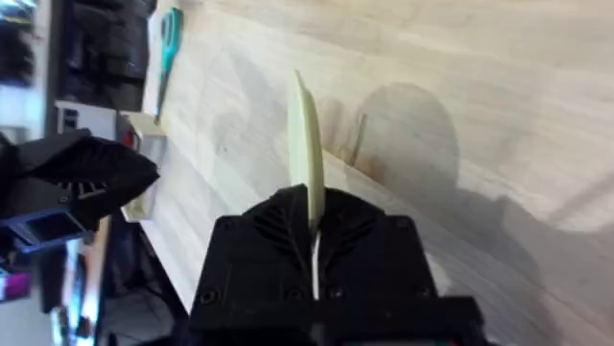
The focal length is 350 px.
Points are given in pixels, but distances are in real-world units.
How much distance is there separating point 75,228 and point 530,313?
1.009ft

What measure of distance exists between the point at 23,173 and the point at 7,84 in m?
2.791

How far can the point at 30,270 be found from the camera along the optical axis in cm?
157.8

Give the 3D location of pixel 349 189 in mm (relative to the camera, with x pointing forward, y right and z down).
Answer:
(306, 34, 19)

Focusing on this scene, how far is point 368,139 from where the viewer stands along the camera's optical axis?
0.951ft

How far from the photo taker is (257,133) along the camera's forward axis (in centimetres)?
41.4

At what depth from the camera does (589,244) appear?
0.598 feet

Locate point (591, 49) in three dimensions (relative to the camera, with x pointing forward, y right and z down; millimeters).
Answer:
(180, 144, -61)

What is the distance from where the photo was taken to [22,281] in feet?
5.129

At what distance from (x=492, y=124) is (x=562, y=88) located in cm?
4.0

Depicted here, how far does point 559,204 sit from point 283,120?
25.7cm

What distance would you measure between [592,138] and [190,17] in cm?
55.5

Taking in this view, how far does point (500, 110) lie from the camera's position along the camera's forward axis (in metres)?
0.213

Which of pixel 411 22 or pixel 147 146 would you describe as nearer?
pixel 411 22

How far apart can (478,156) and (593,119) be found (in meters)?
0.061

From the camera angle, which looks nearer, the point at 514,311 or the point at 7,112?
the point at 514,311

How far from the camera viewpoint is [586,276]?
0.183 metres

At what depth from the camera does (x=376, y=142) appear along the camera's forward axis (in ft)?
0.931

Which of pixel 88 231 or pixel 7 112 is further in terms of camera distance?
pixel 7 112

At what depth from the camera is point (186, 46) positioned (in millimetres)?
572

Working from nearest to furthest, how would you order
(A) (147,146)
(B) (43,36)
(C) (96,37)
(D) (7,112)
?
1. (A) (147,146)
2. (B) (43,36)
3. (D) (7,112)
4. (C) (96,37)

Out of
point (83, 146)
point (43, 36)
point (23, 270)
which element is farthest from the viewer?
point (43, 36)

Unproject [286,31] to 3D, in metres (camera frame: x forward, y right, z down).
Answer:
(0.372, -0.026, -0.145)
